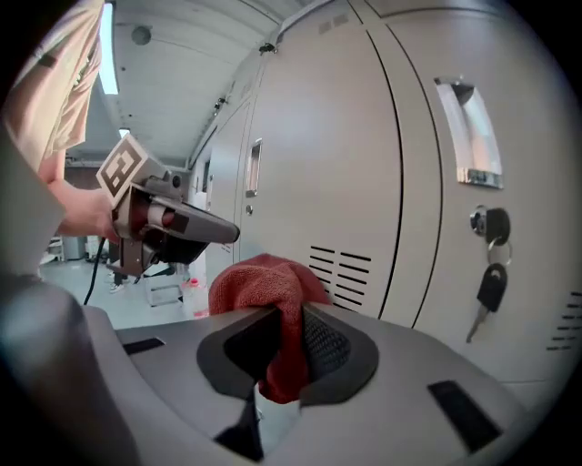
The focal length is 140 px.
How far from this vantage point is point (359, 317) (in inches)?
2.79

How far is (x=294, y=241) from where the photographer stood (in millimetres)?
173

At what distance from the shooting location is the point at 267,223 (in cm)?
20.9

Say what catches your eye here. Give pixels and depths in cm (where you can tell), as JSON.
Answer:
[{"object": "key", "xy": [488, 289]}, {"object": "metal handle", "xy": [467, 133]}, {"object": "cloth", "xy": [266, 284], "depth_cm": 10.0}]

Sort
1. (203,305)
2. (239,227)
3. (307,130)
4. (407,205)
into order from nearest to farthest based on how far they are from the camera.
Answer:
(407,205) → (307,130) → (239,227) → (203,305)

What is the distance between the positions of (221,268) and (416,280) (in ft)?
1.341

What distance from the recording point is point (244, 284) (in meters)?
0.102

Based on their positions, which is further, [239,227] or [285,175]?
[239,227]

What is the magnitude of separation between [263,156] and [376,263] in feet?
0.747

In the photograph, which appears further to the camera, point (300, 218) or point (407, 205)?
point (300, 218)

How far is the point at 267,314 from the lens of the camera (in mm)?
83

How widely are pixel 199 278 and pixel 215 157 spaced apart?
1208mm

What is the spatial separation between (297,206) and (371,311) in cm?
14.0

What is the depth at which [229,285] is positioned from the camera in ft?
0.328

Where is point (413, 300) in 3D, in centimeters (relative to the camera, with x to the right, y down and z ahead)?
(10.0, 5.7, 8.6)

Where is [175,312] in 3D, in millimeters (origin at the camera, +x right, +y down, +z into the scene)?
(-1263, 856, 1081)

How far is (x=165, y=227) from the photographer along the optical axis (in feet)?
0.382

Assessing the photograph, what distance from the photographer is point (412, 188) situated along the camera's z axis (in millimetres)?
87
